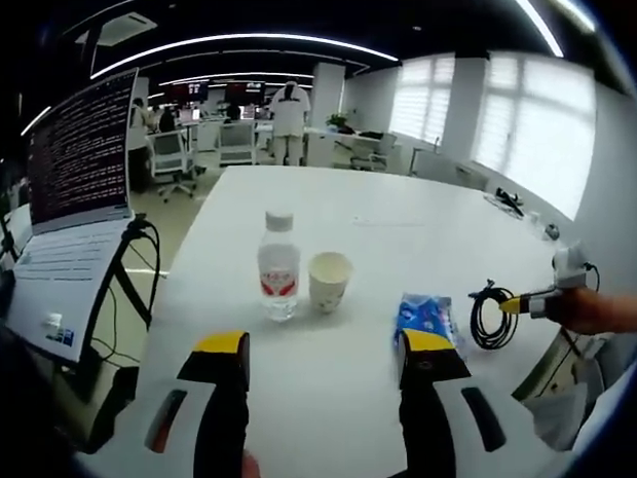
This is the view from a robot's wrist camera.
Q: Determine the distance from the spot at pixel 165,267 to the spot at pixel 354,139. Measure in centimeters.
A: Somewhere around 341 cm.
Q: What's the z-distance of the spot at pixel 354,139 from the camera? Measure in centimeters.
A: That's 349 cm.
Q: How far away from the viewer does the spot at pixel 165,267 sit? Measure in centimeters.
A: Its depth is about 139 cm.
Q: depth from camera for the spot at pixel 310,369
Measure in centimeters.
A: The camera is 26 cm from the spot at pixel 310,369.
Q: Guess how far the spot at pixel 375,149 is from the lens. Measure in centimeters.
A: 338 cm from the camera.
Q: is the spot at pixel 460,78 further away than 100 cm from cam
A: yes
